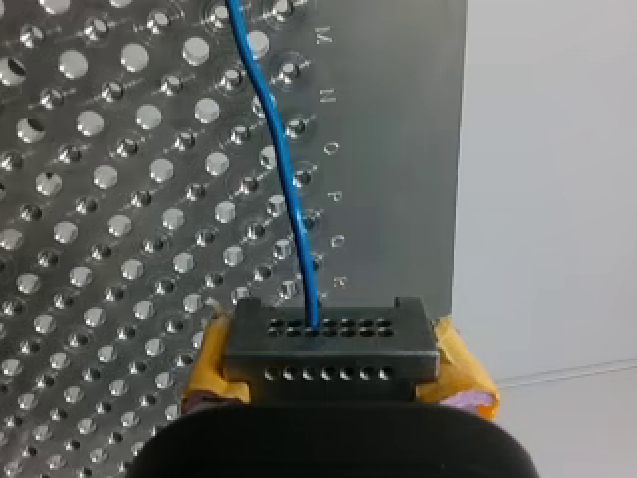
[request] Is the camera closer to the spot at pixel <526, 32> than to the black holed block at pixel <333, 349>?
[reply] No.
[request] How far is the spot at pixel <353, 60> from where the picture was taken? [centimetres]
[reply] 20.8 centimetres.
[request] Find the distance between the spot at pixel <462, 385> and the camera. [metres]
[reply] 0.112 metres.
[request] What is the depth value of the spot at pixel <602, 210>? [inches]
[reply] 42.3 inches.
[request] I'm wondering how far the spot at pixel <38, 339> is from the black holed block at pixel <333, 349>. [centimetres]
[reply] 18.2 centimetres.
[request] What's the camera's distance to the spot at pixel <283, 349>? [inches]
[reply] 4.4 inches.
